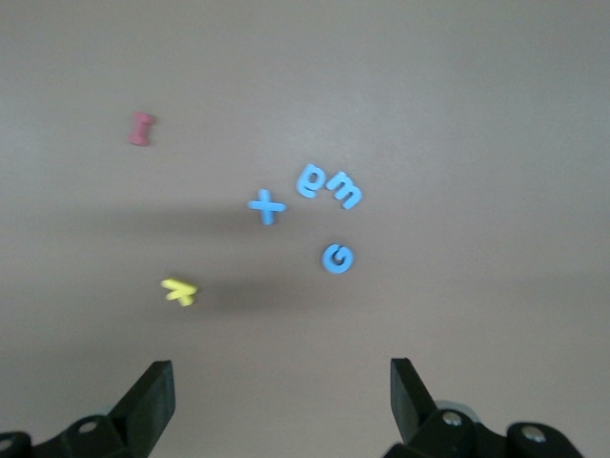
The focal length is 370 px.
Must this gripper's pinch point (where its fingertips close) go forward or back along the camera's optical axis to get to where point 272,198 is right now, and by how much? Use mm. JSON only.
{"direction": "forward", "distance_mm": 234}

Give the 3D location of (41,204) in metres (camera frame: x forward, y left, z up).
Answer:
(0.390, 0.283, 0.028)

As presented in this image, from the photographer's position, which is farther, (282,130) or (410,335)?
(410,335)

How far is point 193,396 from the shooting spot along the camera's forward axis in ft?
1.412

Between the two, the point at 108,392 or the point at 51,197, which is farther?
the point at 108,392

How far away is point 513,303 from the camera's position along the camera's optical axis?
426 mm

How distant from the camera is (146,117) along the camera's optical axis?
375mm

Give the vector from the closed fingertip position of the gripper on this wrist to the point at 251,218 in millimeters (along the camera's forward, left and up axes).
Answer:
(237, 50, 73)

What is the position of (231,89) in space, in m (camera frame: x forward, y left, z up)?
(0.378, 0.078, 0.145)

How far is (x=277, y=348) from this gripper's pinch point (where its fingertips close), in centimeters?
27.3

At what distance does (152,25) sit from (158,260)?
0.241 meters

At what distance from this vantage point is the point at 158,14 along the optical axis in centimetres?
36.5

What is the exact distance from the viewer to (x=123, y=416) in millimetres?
113

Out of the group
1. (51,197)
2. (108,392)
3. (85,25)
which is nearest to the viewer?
(85,25)

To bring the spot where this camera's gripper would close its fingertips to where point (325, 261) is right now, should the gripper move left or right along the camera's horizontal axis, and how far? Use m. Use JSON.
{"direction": "right", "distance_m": 0.031}

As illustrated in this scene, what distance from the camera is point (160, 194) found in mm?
393

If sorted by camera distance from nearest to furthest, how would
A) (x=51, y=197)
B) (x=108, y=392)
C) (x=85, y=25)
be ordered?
(x=85, y=25)
(x=51, y=197)
(x=108, y=392)

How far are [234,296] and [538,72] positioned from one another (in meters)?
0.405

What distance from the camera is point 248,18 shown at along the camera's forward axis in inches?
14.49

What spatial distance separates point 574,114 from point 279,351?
41.6 centimetres

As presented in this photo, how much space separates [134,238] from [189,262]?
2.52 inches

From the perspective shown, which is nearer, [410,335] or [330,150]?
[330,150]

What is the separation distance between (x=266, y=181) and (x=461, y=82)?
0.756 ft

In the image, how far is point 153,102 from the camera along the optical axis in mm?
378

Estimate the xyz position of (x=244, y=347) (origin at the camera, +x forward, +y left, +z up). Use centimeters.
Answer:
(42.3, 7.2, -13.5)

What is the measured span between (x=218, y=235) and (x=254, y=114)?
0.438 feet

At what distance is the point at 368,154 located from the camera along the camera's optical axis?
39.4cm
